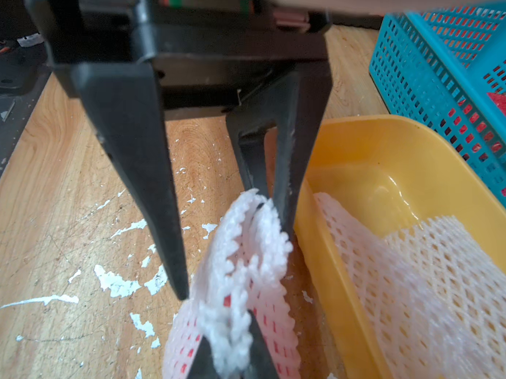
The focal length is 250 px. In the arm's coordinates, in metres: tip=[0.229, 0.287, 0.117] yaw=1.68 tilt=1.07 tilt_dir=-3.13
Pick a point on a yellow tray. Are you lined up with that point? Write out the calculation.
Yellow tray: at (397, 175)
Where the gripper would land, going straight down: (233, 324)
Error right in the image ≈ 0.203 m
Error up in the image ≈ 0.155 m
Image right, in the arm's axes = (cos(yaw), sin(yaw)) = (cos(1.68), sin(1.68)) = (-0.109, 0.994)
Image up, in the arm's axes = (-sin(yaw), cos(yaw)) = (-0.994, -0.109)
Move = error right × image right + error up × image up = 0.203 × (-0.109, 0.994) + 0.155 × (-0.994, -0.109) = (-0.176, 0.185) m
Target = tip + move = (0.229, 0.287) + (-0.176, 0.185) = (0.053, 0.472) m
Distance to move = √((-0.176)² + 0.185²) = 0.255 m
Lined up (within 0.02 m)? 0.255 ≥ 0.02, so no
